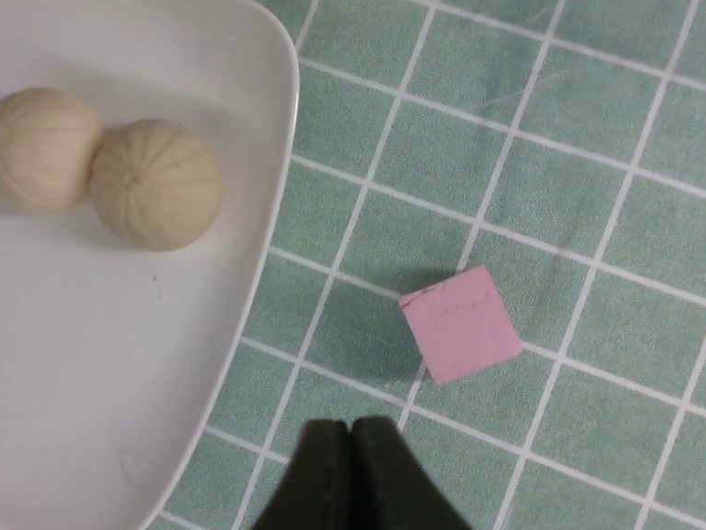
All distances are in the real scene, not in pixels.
The segment joining point (458,282) and point (235,477) has a length of 13 cm.
The range from the camera to point (458,282) is 31 cm.
Point (434,277) has a depth from the camera of 35 cm.
The distance separating point (318,515) and point (604,225) is roughly 28 cm.
The distance between the camera and point (235,477) comes out to 35 cm.
